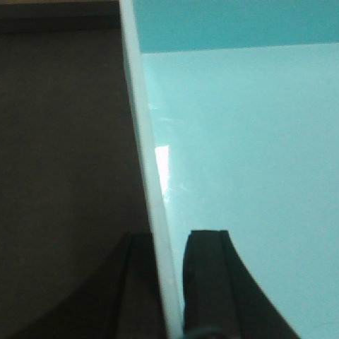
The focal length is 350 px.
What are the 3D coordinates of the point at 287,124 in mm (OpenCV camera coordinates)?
(73, -28, 223)

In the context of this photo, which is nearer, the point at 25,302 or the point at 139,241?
the point at 139,241

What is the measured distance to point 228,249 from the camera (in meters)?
0.099

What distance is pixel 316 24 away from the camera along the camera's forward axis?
23.6 centimetres

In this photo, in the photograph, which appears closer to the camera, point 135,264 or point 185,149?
point 135,264

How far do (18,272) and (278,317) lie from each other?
1.553 ft

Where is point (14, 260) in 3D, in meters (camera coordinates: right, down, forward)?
(-0.207, 0.122, 0.490)

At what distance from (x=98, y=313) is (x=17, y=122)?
0.664 m

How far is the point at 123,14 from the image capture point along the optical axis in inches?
5.95

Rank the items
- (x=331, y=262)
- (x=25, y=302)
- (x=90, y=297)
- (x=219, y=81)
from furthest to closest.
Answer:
1. (x=25, y=302)
2. (x=219, y=81)
3. (x=331, y=262)
4. (x=90, y=297)

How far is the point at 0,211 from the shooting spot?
0.544 meters

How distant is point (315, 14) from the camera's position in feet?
0.757

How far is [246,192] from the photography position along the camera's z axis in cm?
20.6

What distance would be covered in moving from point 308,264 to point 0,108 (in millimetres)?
662

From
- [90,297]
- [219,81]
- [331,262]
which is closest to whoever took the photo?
[90,297]

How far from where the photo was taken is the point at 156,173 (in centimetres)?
11.9

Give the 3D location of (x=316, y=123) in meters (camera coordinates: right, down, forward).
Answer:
(0.092, -0.029, 0.226)

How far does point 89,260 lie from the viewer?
50.3 cm

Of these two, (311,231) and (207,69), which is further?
(207,69)

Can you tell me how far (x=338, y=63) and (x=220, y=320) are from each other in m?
0.222

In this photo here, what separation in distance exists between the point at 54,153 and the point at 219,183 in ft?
1.555

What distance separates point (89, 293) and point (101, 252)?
1.457 ft

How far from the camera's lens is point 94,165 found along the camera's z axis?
608 mm
